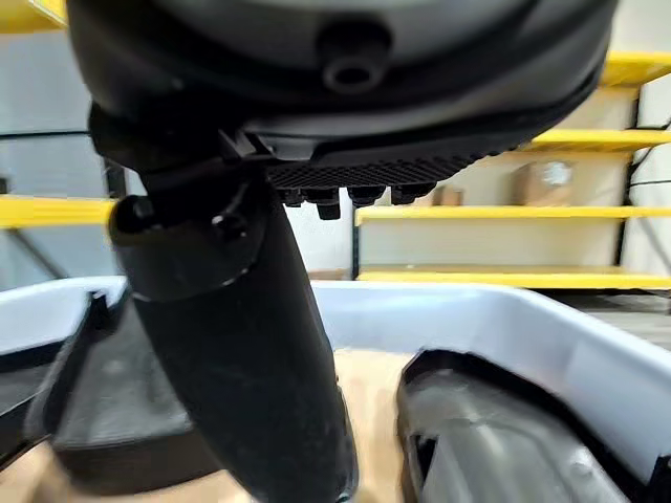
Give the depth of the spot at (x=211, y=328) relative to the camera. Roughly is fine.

6 cm, roughly.

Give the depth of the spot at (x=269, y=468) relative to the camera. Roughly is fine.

7 cm, roughly.

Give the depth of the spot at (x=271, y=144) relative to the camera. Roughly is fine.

6 cm, roughly.

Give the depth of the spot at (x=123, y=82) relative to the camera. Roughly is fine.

5 cm, roughly.

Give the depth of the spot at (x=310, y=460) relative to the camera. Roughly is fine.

8 cm, roughly.

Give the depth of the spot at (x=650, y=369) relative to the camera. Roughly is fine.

14 cm, roughly.

